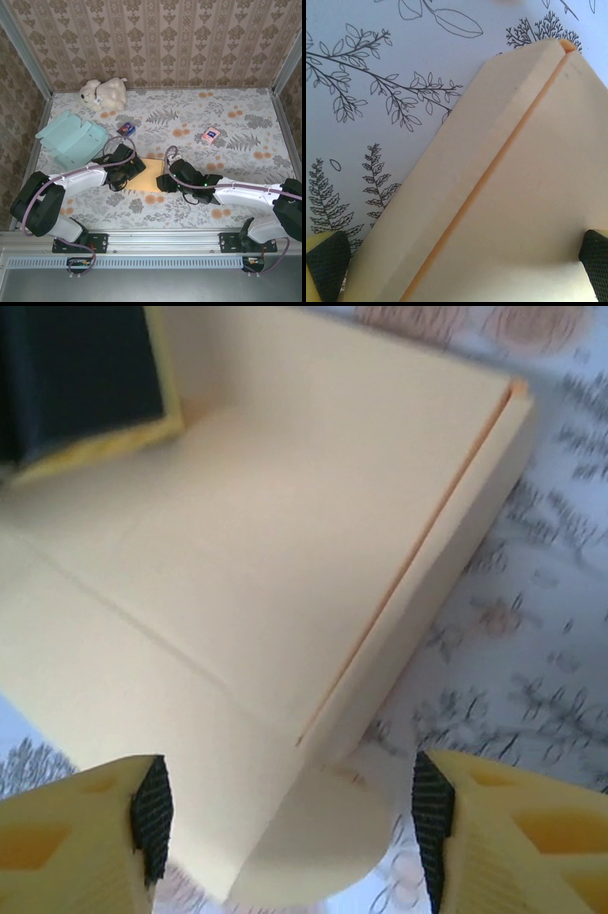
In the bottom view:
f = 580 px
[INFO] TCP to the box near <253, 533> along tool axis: 7.0cm.
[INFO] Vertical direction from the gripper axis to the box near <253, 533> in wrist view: Up.
